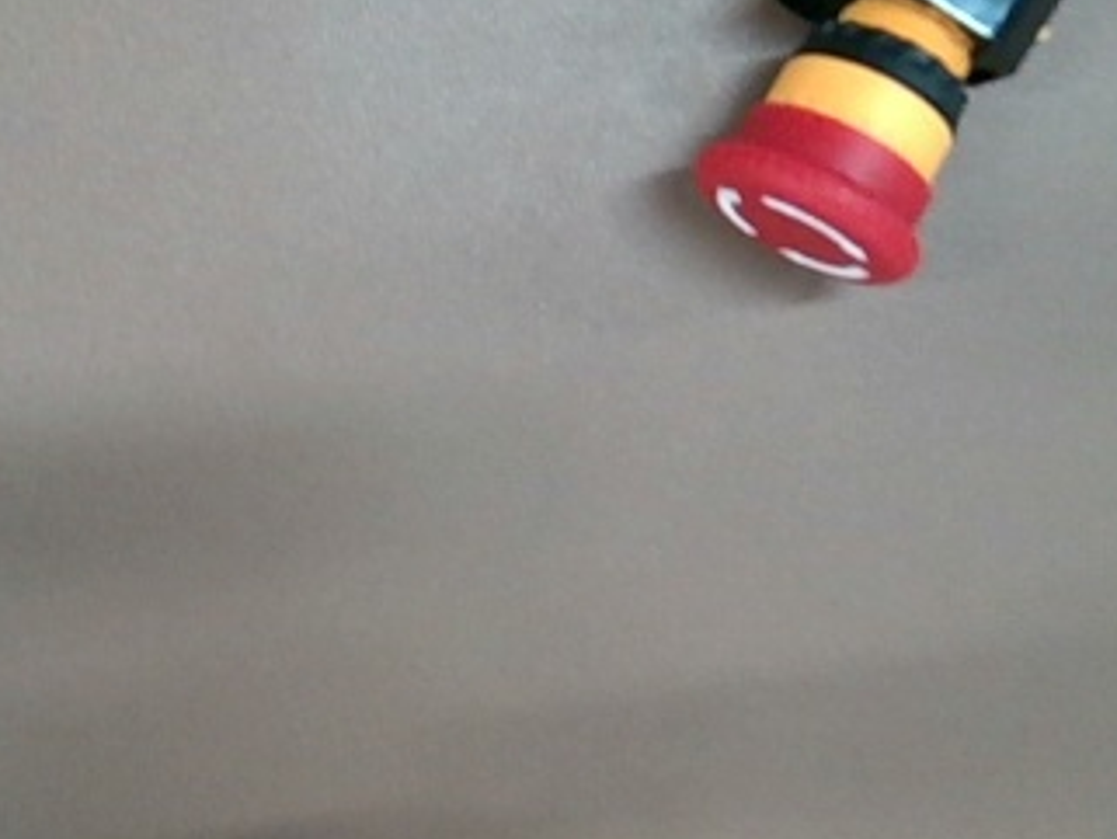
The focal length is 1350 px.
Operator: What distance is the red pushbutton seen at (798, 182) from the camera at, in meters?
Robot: 0.198
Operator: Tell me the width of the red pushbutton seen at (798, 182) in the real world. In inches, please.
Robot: 1.3
